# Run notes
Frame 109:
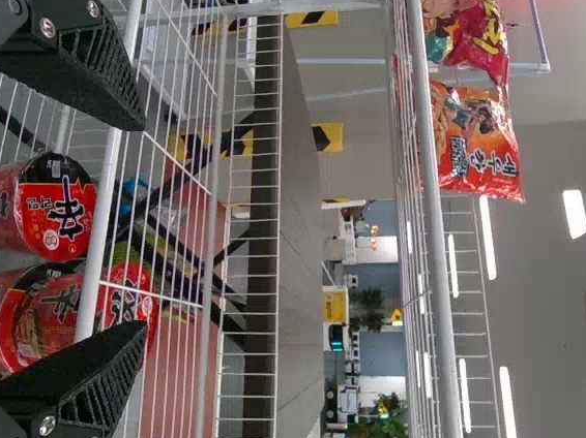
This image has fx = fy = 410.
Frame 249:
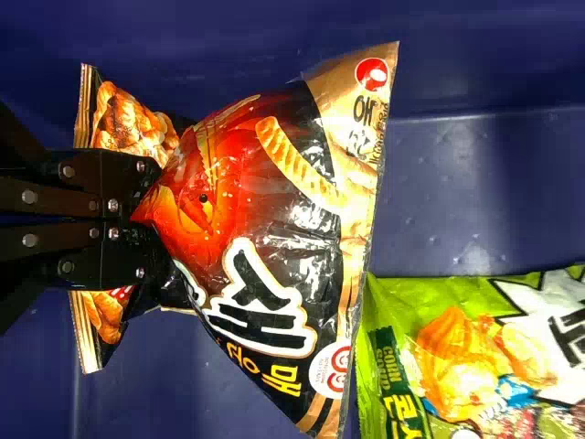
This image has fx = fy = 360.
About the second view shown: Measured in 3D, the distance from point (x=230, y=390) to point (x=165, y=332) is 0.2 feet.
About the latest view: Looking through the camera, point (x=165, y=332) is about 1.0 feet away.
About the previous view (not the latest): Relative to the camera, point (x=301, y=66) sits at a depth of 6.1 feet.
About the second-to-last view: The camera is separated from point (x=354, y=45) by 6.0 feet.
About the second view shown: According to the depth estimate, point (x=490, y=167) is 0.9 feet from the camera.
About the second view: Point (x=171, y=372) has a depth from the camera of 0.9 feet.
